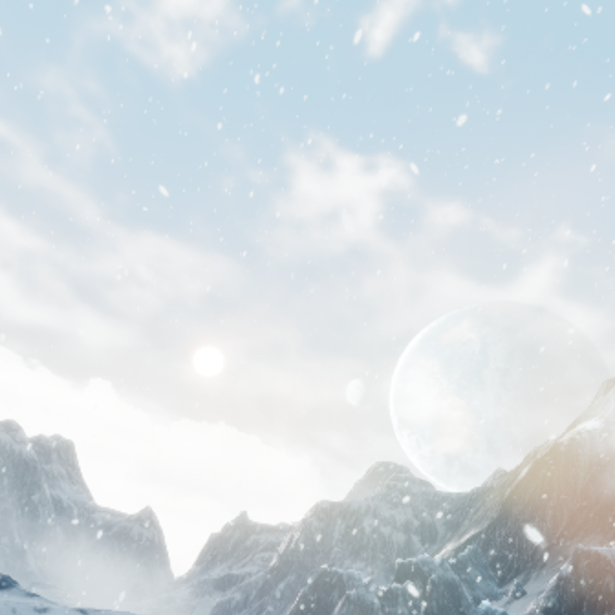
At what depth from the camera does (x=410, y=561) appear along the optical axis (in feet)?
131

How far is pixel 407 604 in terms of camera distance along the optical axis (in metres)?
34.8

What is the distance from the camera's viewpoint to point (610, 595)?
25871mm

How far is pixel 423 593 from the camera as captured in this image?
122ft

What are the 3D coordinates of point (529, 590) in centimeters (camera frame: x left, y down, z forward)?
(-1510, 1935, 3553)

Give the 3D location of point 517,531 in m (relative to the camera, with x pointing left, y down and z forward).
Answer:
(-16.79, 18.16, 42.71)

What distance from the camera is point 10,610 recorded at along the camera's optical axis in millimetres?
47655

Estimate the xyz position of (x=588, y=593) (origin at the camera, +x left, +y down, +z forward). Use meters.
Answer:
(-14.32, 14.70, 26.31)

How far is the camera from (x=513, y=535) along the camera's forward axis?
140 ft

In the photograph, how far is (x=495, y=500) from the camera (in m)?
48.2

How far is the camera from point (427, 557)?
40084mm

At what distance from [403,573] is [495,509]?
11813mm

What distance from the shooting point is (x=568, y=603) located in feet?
85.8
